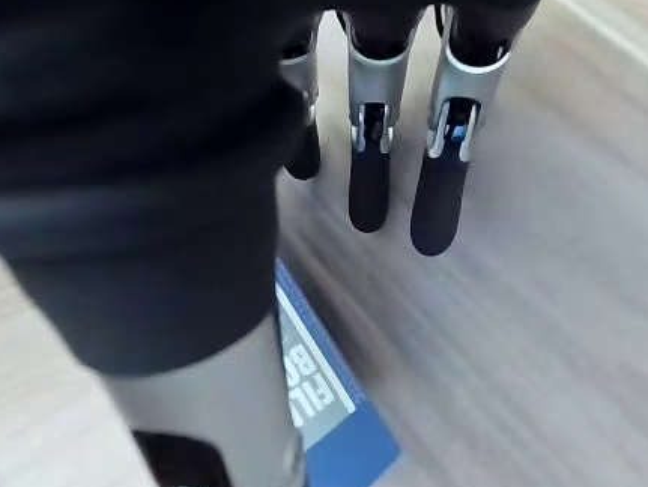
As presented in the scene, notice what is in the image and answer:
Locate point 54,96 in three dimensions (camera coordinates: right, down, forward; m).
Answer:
(-0.024, -0.013, 0.042)

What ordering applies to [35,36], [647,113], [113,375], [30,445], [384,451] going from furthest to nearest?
[30,445] > [384,451] > [647,113] > [113,375] > [35,36]

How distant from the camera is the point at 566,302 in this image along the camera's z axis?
15.6 centimetres

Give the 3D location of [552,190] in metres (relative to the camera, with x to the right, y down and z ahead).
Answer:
(0.076, -0.018, 0.156)

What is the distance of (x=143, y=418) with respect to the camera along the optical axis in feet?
0.21

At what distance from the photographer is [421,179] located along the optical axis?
169 mm

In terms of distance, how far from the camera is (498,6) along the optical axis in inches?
2.87

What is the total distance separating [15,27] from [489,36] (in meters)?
0.11

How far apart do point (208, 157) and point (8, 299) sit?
432 millimetres

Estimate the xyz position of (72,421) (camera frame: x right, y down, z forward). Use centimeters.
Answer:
(-19.6, 13.9, 34.4)

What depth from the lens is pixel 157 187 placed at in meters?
0.05

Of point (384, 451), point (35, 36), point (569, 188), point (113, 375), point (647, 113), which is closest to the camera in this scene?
point (35, 36)

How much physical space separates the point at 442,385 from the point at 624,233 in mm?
90

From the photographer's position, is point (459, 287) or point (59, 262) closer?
point (59, 262)

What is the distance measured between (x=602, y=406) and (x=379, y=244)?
10.0 centimetres

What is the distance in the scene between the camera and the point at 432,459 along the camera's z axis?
20.0 cm

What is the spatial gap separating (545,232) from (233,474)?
136mm

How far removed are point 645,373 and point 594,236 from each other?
0.04 m

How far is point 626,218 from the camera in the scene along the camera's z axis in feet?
0.48

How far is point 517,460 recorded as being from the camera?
0.17 metres

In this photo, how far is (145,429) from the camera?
66 mm

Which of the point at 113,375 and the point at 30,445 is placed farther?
the point at 30,445

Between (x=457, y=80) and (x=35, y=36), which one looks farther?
(x=457, y=80)
